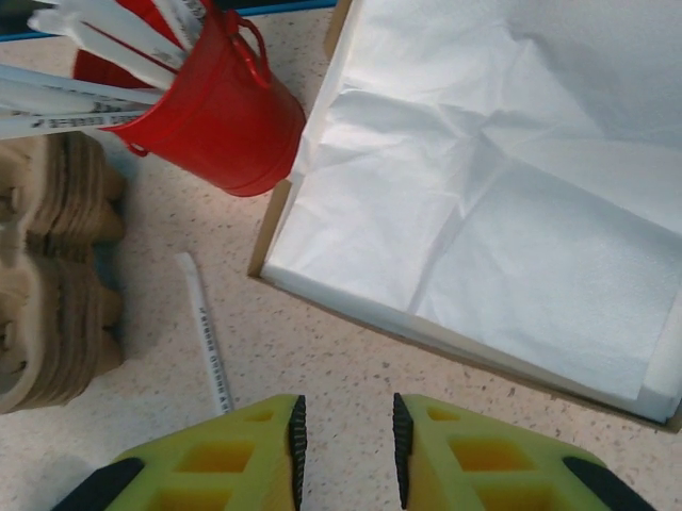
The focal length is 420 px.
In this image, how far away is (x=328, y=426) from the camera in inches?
10.25

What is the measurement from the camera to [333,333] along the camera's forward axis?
0.27 meters

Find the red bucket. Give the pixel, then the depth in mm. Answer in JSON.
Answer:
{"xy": [218, 118], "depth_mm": 236}

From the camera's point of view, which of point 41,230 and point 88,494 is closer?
point 88,494

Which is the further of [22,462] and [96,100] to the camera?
[22,462]

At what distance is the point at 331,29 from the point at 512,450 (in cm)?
25.6

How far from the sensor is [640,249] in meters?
0.18

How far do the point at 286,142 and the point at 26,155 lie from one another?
0.21m

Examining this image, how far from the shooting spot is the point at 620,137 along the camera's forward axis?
184mm

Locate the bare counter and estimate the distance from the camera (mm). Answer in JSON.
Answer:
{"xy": [331, 363], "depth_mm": 267}

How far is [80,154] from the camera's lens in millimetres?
307

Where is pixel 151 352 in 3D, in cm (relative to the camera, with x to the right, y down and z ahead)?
(-15.0, 7.3, 32.6)

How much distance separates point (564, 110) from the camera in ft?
0.64

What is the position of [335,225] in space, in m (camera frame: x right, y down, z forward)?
(-0.004, -0.019, 0.234)

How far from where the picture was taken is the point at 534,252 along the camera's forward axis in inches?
7.47

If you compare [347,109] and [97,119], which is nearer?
[97,119]

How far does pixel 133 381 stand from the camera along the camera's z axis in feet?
1.07

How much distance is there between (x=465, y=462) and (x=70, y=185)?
1.058 ft

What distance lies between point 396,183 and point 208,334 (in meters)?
0.18
